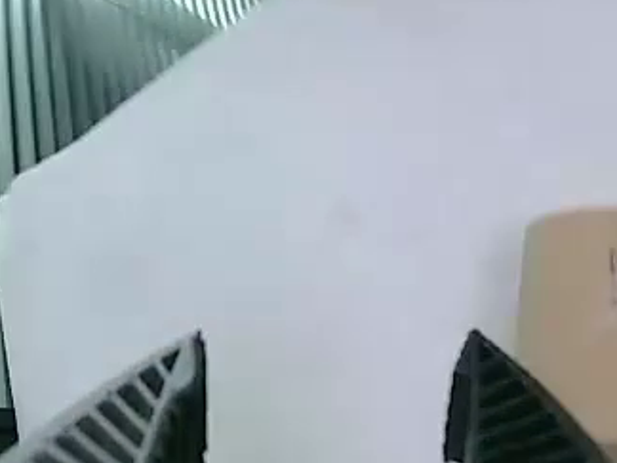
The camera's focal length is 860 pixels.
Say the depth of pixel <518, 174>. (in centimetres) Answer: 38.4 centimetres or so.
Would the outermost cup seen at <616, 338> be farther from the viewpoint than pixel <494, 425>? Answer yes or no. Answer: Yes.
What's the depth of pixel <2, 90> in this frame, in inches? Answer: Around 28.3 inches.
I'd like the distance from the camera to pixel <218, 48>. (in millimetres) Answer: Somewhere near 516 millimetres.
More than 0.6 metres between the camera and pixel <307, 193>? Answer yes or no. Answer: No.
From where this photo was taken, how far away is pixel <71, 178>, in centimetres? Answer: Depth: 57.5 centimetres.
